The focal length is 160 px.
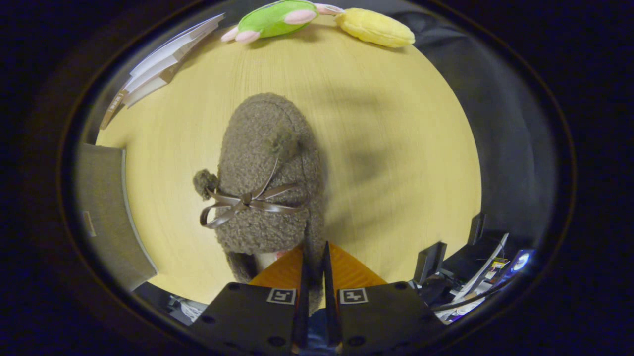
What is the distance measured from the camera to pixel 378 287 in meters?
0.06

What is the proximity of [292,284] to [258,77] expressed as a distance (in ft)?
0.87

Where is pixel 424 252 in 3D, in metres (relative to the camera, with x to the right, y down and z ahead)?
(0.164, 0.124, 0.196)

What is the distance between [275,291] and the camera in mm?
63

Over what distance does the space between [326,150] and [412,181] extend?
0.412 ft

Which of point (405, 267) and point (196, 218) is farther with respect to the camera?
point (405, 267)

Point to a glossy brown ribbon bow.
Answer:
(247, 202)

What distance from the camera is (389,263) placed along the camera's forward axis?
0.643ft

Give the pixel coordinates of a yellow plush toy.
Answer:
[376,28]

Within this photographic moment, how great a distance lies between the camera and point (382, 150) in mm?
191

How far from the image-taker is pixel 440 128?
0.20 meters

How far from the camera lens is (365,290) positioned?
62 mm

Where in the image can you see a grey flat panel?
(106, 213)

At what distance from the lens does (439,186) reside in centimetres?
20.3

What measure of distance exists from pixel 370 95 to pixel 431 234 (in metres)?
0.26

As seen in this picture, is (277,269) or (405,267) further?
(405,267)

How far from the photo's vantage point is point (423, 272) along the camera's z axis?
19.3 centimetres

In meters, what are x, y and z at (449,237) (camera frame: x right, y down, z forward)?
(0.234, 0.111, 0.211)

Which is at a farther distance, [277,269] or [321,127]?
[321,127]

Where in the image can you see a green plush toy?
(275, 19)
